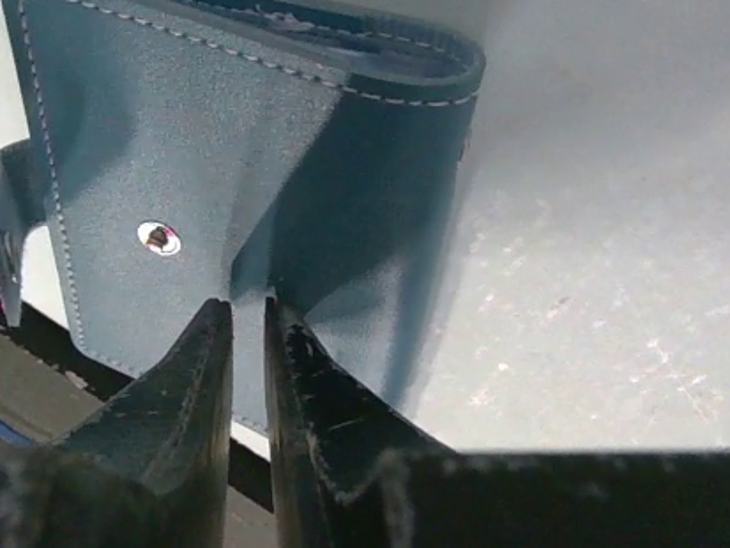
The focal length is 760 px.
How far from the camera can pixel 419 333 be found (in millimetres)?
146

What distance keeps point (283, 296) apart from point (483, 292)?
0.04 meters

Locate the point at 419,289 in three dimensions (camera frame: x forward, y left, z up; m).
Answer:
(0.136, -0.009, -0.002)

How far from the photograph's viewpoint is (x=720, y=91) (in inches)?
4.20

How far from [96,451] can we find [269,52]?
0.188 feet

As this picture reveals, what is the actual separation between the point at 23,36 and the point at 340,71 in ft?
0.16

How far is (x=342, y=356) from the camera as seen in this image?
151 millimetres

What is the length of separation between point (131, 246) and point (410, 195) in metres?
0.06

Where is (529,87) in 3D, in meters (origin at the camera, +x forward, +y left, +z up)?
(0.115, -0.024, 0.028)

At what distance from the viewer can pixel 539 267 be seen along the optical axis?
136mm

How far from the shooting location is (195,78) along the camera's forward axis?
0.11 meters

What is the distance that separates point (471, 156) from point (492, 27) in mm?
22

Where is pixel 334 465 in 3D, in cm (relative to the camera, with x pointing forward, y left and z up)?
(7.3, 0.3, -1.8)

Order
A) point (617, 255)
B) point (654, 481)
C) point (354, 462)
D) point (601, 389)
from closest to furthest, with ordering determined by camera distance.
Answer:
point (654, 481) < point (354, 462) < point (617, 255) < point (601, 389)

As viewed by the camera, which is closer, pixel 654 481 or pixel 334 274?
pixel 654 481

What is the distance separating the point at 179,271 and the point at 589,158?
7.4cm

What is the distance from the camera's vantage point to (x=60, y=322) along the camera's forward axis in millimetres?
206

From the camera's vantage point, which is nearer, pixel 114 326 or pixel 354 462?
pixel 354 462

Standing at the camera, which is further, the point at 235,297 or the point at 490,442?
the point at 490,442

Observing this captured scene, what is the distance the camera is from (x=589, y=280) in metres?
0.13

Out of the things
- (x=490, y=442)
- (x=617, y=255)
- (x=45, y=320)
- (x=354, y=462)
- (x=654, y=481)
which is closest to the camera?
(x=654, y=481)

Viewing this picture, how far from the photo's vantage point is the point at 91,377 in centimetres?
22.0

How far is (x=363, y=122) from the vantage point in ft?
0.36
